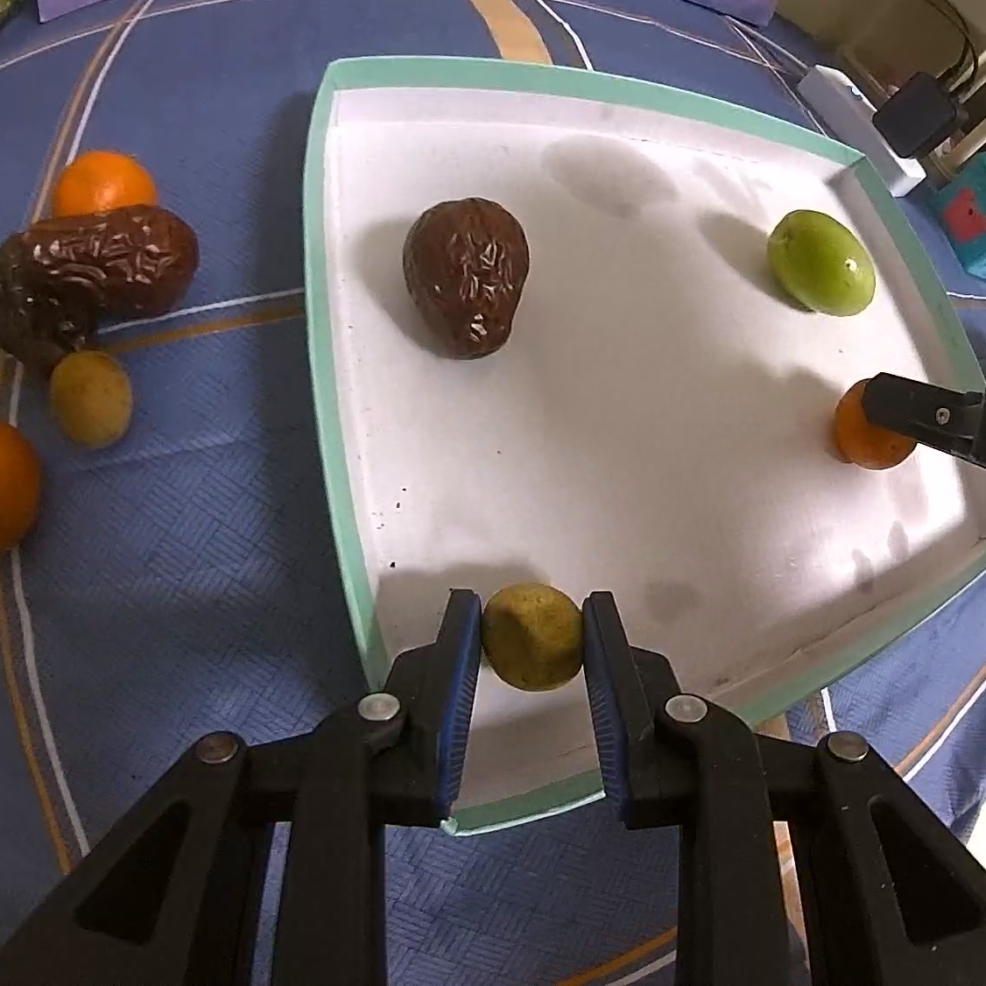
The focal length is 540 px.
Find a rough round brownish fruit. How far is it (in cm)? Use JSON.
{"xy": [464, 252], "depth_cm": 12.5}
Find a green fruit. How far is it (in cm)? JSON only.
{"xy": [820, 260], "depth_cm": 16.8}
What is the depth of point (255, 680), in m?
0.109
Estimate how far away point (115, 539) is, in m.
0.107
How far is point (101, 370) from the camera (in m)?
0.101
